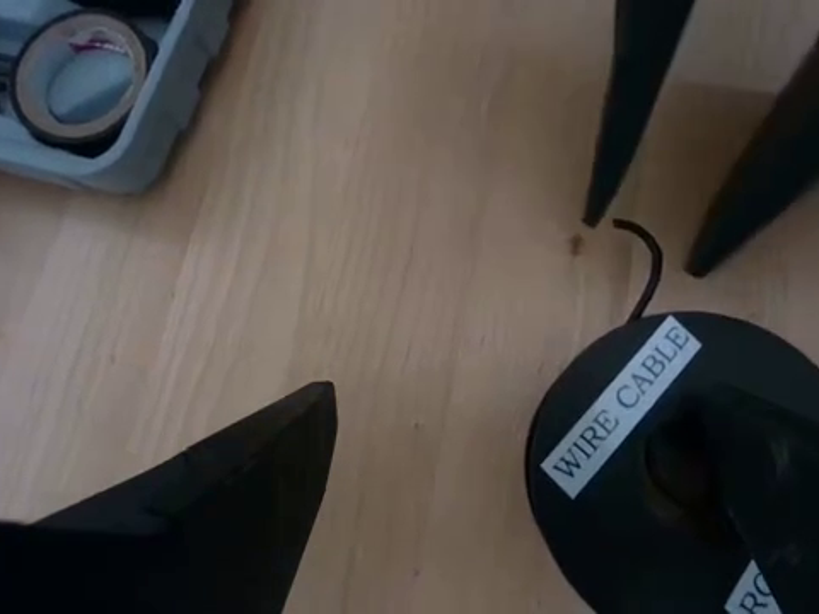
Aligning the TCP with the small black spool at (642, 560) requires a shift to the right.
Aligning the fingers with the small black spool at (642, 560), as seen in the wrist camera, takes a vertical move of one inch down.
